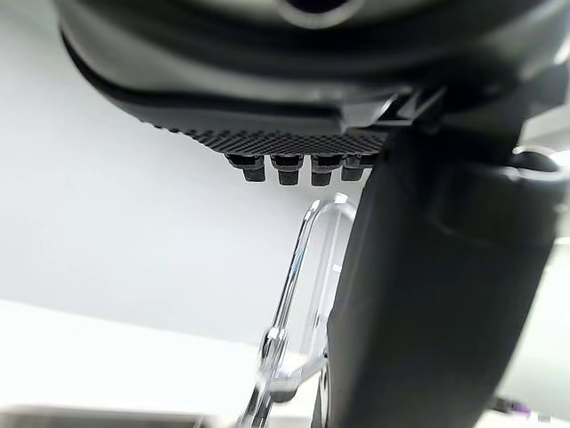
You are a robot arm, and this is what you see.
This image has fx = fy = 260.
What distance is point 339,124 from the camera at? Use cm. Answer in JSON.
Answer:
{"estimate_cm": 5.4}
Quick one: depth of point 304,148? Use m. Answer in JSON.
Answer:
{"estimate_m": 0.071}
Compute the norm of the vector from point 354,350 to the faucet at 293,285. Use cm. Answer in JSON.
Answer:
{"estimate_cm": 35.4}
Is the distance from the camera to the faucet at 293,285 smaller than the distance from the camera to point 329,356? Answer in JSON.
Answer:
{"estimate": false}
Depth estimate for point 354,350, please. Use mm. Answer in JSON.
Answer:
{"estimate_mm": 63}
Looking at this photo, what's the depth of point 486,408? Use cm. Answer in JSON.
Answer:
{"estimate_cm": 6.1}
